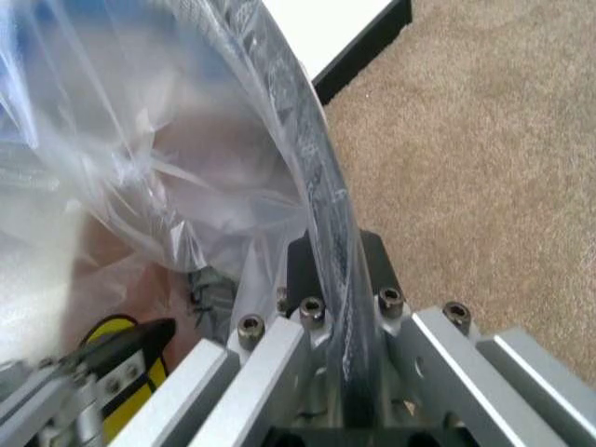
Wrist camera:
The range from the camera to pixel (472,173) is 40.4 centimeters.
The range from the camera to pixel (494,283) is 35.3 centimeters.
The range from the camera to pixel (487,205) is 38.3 centimeters.
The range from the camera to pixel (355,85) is 53.3 centimeters.
